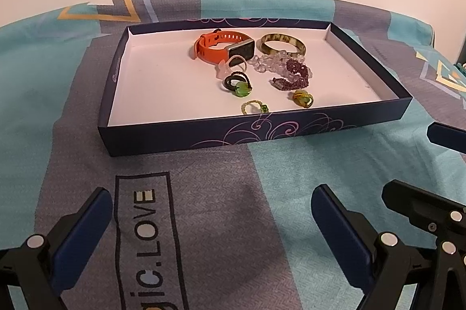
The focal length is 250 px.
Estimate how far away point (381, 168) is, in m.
0.174
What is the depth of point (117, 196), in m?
0.156
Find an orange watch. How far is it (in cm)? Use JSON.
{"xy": [243, 46], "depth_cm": 26.4}
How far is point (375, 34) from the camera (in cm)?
43.1
